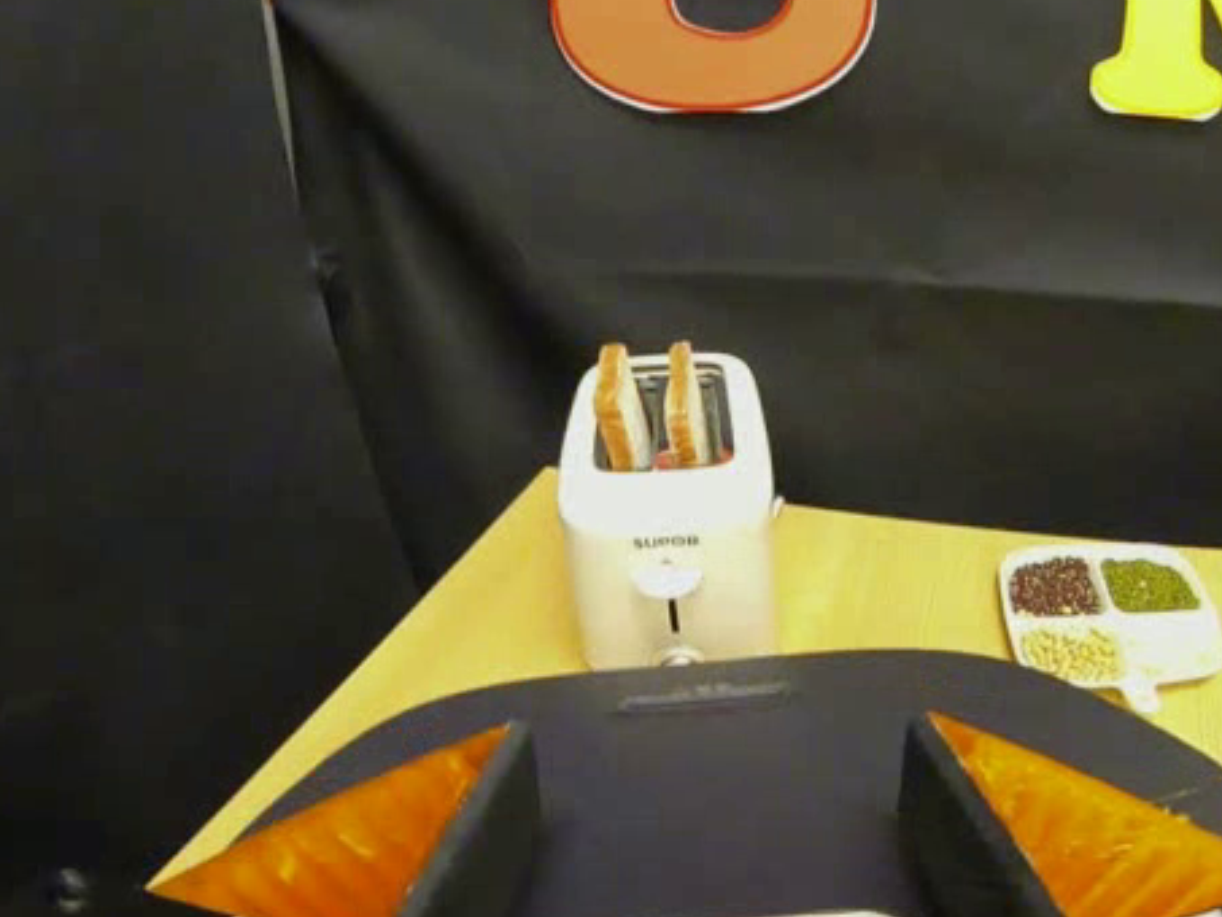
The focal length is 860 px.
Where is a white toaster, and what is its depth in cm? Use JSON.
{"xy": [670, 524], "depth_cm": 43.5}
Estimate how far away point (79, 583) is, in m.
0.602
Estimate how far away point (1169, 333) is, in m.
0.680
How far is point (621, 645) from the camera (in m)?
0.474
